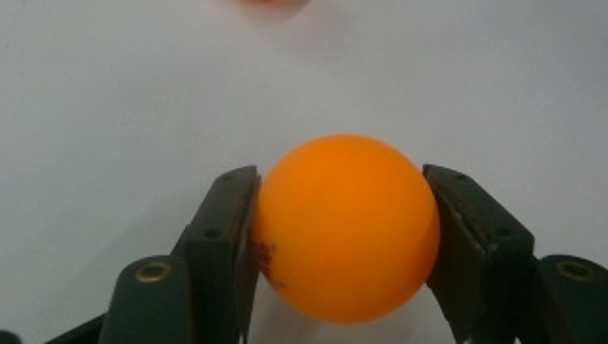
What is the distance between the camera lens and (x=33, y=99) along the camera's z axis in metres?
0.148

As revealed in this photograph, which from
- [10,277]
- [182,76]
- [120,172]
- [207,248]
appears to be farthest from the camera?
[182,76]

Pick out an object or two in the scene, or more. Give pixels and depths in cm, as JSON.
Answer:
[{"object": "orange ball", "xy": [344, 227], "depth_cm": 6.7}]

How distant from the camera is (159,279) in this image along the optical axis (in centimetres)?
6.2

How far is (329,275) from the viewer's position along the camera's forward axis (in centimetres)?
6.7

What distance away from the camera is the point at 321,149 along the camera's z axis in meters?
0.074

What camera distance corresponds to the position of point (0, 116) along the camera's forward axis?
5.63 inches

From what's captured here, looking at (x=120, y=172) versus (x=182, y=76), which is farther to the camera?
(x=182, y=76)

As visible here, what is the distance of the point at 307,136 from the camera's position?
0.152m

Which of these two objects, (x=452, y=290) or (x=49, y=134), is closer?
(x=452, y=290)

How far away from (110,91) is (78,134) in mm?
21

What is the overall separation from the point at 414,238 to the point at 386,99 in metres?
0.104

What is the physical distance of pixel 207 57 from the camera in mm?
167

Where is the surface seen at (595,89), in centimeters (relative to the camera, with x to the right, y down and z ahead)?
(12.7, -3.6, 18.2)

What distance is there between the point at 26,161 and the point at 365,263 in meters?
0.123

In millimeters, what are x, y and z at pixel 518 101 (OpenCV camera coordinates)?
(88, -29, 173)

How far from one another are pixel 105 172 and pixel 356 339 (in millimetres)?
94

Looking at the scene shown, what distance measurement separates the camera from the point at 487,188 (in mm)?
149
